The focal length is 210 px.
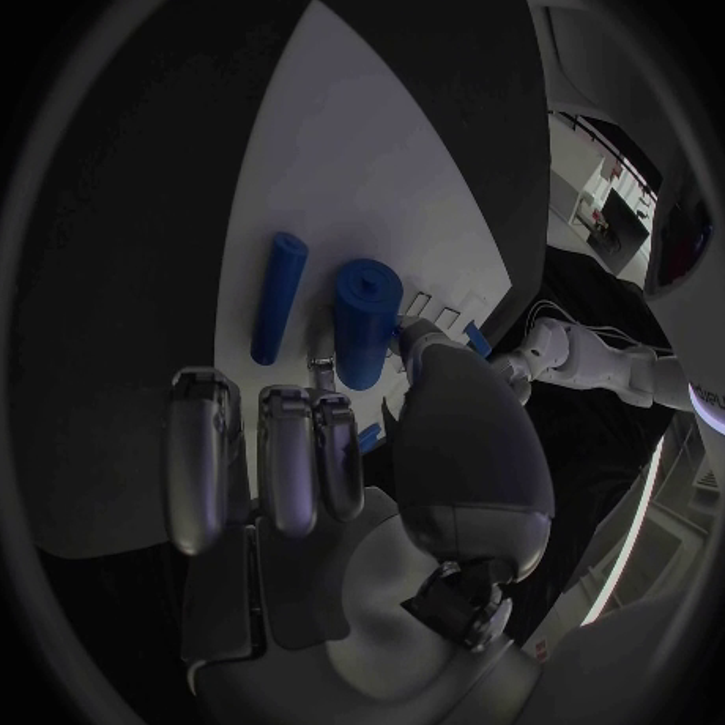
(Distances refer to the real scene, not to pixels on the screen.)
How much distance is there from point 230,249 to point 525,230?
30.9 centimetres

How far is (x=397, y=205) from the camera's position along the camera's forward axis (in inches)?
3.78

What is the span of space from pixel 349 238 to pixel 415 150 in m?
0.047

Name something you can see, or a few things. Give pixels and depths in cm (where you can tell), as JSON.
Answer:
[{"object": "thick blue cylinder", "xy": [364, 320]}, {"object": "thinner rod", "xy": [276, 297], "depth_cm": 8.0}]

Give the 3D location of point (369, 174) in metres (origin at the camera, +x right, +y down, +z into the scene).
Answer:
(0.003, -0.064, 0.077)

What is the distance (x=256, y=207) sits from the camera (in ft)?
0.206

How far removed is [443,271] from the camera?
0.159m

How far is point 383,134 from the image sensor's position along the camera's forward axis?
0.067m

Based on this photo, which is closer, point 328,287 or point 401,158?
point 401,158

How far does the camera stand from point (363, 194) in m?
0.083

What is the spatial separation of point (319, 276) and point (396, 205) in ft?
0.158

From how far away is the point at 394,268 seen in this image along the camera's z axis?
0.126 metres

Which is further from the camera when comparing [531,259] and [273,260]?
[531,259]

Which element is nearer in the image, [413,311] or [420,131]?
[420,131]

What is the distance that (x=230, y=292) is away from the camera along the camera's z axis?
3.08 inches

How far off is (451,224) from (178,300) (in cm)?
15.7

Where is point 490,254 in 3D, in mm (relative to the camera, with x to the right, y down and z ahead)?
(134, -91, 189)

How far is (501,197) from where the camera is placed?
138 millimetres
